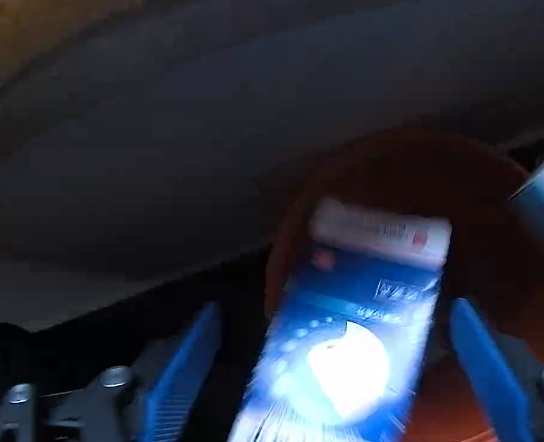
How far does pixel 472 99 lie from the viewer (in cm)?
21.0

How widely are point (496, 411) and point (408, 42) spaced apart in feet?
0.390

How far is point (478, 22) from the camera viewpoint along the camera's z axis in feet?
0.335

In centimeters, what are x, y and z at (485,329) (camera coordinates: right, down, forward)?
(5.9, 3.2, 8.8)

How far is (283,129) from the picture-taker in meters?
0.167

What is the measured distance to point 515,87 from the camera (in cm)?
19.8

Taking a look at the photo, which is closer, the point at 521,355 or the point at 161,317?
the point at 521,355

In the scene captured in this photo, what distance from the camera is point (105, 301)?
398 mm

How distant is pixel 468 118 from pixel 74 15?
0.962ft

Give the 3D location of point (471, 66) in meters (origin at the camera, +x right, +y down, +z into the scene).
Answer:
(0.095, -0.076, 0.148)

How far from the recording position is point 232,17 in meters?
0.068

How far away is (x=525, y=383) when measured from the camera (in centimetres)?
6.5

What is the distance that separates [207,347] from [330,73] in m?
0.100

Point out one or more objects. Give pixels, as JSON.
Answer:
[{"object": "orange bin", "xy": [503, 206]}, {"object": "blue box", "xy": [336, 355]}]

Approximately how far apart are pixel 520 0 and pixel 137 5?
4.63 inches

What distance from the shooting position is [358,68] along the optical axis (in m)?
0.122

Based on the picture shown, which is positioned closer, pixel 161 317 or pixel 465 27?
pixel 465 27

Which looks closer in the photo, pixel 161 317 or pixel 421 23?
pixel 421 23
